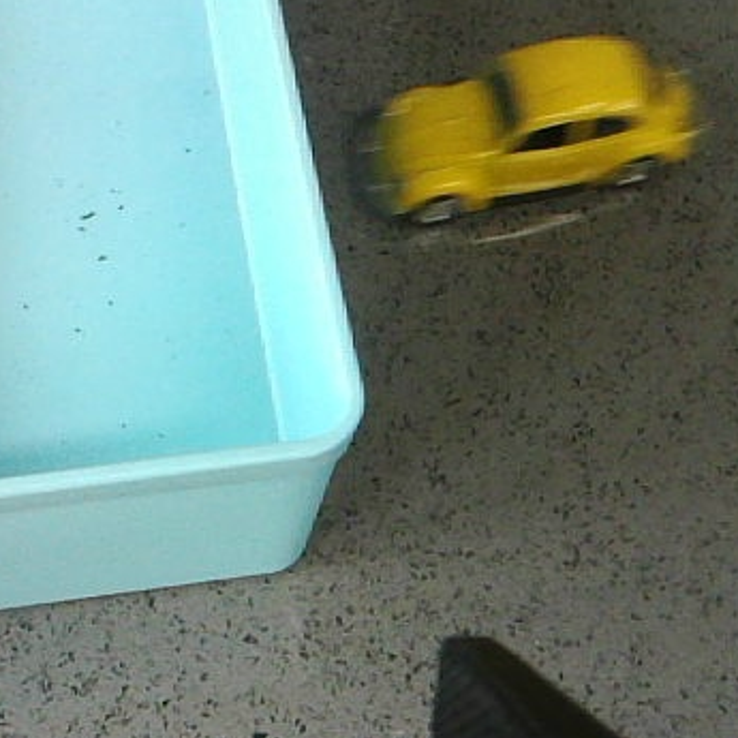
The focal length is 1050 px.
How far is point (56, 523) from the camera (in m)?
0.242
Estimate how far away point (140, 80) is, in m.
0.403
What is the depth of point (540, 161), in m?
0.348
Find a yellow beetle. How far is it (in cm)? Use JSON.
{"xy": [574, 110], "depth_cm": 33.1}
